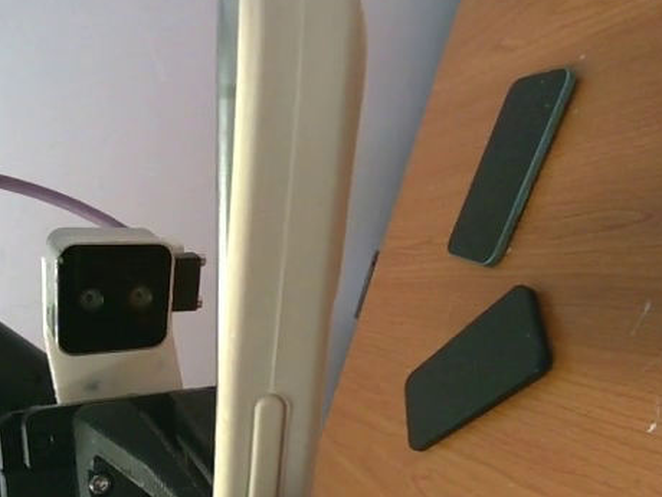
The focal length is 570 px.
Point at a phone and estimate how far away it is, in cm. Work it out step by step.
Position in the image: (536, 100)
Opposite edges: (471, 260), (548, 70)
Apparent size = sqrt((548 - 471)^2 + (260 - 70)^2) = 205 px
Actual size: about 14.7 cm
Depth = focal length * actual size / apparent size = 570 * 14.7 / 205 = 40.9 cm
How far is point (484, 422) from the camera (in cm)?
38.8
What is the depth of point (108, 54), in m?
0.60
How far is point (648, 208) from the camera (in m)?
0.31
